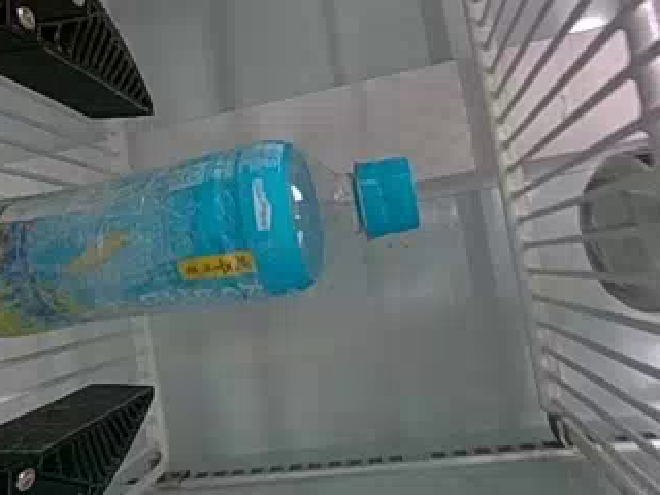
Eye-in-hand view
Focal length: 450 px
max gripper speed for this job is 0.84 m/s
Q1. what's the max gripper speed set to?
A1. it's set to 0.84 m/s.

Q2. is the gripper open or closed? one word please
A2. open

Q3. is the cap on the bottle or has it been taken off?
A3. the cap is on the bottle.

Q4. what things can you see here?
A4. there's a clear plastic bottle with a blue label and cap, white wire racks, a round grey object behind the rack on the right, and two black gripper fingers.

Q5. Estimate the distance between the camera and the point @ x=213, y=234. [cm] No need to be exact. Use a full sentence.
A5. The distance from the camera to the point @ x=213, y=234 is 16 cm.

